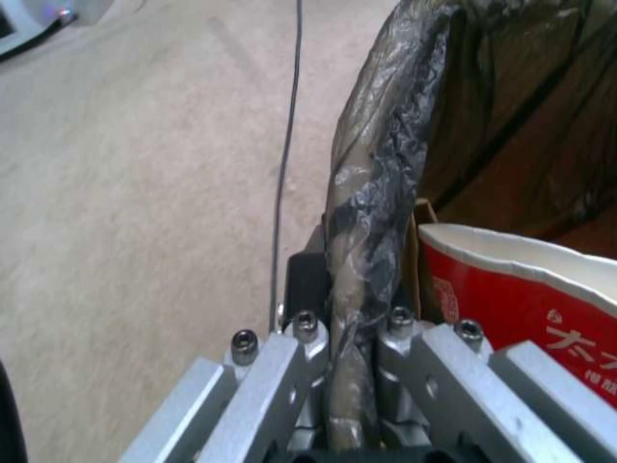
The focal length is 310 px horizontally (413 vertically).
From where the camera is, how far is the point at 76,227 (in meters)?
0.599

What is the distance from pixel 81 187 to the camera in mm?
650

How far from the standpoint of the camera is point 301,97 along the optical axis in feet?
2.506

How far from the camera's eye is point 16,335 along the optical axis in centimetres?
48.9

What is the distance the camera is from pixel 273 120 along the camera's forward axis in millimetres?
731

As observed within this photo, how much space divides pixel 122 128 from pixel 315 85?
0.470 metres

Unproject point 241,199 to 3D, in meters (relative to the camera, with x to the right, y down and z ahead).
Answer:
(-0.131, -0.051, 0.621)

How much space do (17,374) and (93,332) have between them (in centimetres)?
10.3

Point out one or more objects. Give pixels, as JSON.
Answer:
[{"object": "red-and-white paper cup", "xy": [534, 303]}]

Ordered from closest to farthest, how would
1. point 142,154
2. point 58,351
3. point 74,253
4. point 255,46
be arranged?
point 58,351 < point 74,253 < point 142,154 < point 255,46

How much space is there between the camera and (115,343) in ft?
1.595

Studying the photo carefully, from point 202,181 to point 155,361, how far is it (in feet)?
0.951

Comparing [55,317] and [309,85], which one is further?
[309,85]

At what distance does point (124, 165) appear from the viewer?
679 mm

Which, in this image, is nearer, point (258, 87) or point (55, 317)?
point (55, 317)

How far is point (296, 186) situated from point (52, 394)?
462 mm

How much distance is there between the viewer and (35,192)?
25.05 inches

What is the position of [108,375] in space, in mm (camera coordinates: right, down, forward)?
(-296, 158, 461)
